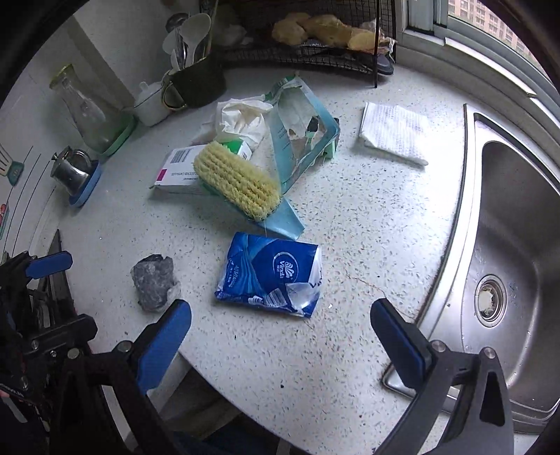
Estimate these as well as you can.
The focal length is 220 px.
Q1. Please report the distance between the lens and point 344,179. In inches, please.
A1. Approx. 7.4 inches

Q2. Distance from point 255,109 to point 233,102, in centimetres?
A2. Approx. 3.0 centimetres

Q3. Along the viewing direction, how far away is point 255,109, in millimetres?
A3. Approx. 214 millimetres

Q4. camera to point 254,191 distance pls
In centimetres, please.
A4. Approx. 15.7 centimetres

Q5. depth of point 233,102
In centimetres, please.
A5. Approx. 19.4 centimetres

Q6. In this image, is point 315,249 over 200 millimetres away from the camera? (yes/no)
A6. No

